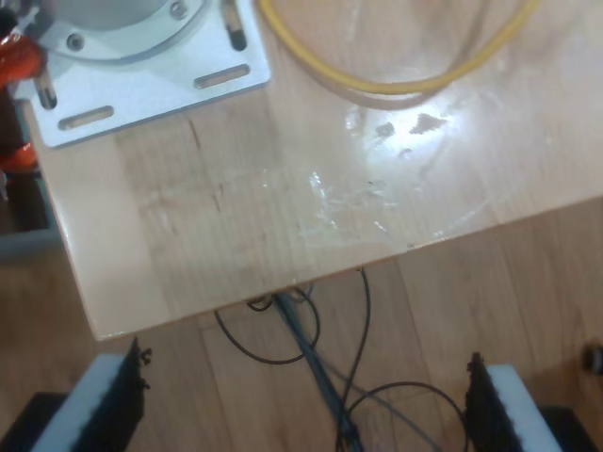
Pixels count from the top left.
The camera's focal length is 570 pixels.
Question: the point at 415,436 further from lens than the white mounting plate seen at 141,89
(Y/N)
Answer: Y

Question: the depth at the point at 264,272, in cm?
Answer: Somewhere near 31.7 cm.

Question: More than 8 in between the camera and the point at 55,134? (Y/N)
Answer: Y

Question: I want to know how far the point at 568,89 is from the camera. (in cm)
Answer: I'd estimate 31.9 cm.

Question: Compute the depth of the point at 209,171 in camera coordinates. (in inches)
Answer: 12.3 in from the camera.

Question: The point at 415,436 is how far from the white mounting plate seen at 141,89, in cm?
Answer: Roughly 97.7 cm in a straight line.

